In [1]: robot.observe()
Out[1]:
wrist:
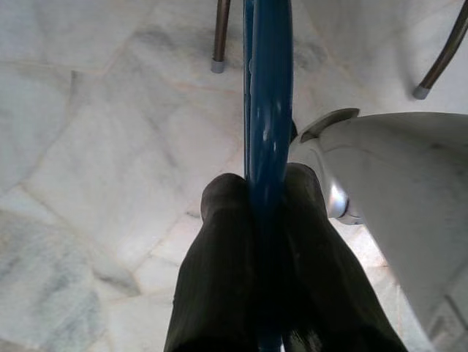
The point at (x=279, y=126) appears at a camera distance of 7.0 centimetres.
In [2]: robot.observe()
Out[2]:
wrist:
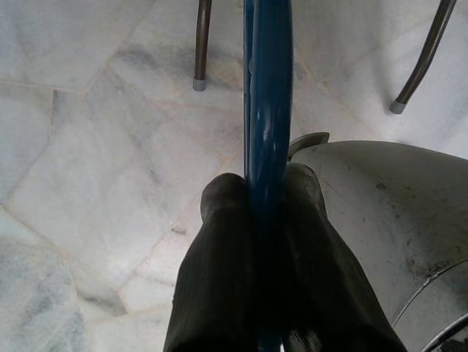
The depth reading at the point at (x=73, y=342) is 69.6 centimetres.
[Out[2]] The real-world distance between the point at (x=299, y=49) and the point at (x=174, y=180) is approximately 35.5 centimetres.
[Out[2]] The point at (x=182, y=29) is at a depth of 56.8 centimetres.
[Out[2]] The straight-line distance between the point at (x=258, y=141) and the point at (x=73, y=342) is 83.9 centimetres.
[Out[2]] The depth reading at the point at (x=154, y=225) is 62.6 centimetres.
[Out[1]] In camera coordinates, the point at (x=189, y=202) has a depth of 62.9 centimetres.
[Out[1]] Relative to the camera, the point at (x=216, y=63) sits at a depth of 56.3 centimetres.
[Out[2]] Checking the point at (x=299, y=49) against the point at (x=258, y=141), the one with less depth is the point at (x=258, y=141).
